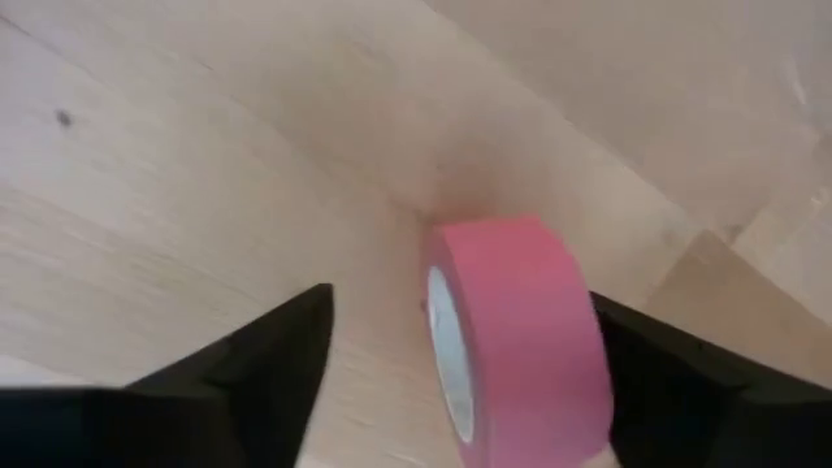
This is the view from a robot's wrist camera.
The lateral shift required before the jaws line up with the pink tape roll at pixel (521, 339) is 8 millimetres right.
